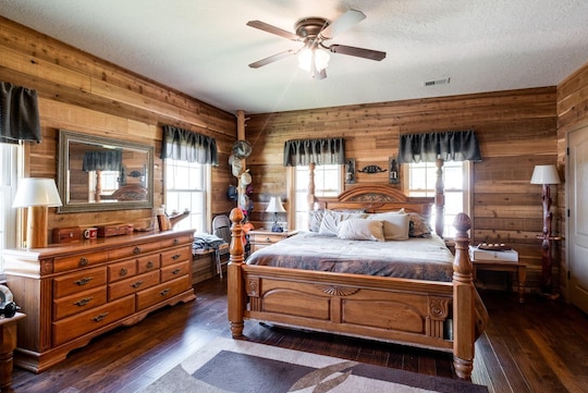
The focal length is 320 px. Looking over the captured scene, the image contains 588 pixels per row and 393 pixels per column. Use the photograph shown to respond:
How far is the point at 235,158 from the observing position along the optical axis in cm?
550

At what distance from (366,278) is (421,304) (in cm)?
46

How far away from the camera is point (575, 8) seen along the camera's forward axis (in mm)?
2279

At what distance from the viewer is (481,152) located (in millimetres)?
4348

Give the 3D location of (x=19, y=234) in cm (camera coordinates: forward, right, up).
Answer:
(288, -234, -32)

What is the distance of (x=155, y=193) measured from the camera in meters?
4.18

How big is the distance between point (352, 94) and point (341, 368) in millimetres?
3519

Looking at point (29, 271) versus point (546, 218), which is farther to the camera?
point (546, 218)

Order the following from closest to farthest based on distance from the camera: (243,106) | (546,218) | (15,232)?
(15,232) → (546,218) → (243,106)

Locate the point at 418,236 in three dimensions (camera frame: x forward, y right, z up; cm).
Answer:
(392, 157, -50)

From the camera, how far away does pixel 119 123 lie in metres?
3.67

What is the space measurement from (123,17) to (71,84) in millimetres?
1027

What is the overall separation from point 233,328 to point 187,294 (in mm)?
1192

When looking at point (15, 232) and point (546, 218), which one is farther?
point (546, 218)

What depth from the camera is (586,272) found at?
10.7 ft

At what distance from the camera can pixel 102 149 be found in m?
3.50

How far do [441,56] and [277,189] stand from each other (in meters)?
3.32

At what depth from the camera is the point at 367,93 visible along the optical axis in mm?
4464

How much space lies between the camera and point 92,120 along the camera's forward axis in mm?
3379

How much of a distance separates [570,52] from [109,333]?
17.3ft

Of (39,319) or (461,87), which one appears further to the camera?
(461,87)

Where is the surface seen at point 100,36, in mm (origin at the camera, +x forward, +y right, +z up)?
(2918, -1701, 1419)

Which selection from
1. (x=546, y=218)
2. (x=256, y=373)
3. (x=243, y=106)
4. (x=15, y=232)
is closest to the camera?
(x=256, y=373)
